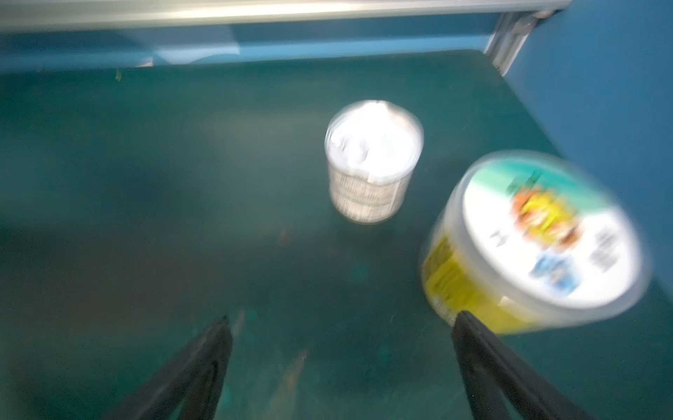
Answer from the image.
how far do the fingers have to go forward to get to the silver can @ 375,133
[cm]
13.9 centimeters.
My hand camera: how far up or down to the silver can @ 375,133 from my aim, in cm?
Up by 4.4 centimeters.
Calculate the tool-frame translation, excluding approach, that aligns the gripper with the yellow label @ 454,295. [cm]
Right by 7.5 centimeters; down by 3.2 centimeters.
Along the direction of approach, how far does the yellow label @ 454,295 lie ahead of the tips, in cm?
4.7 centimeters.
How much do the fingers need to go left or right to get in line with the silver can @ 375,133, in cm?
Right by 3.1 centimeters.
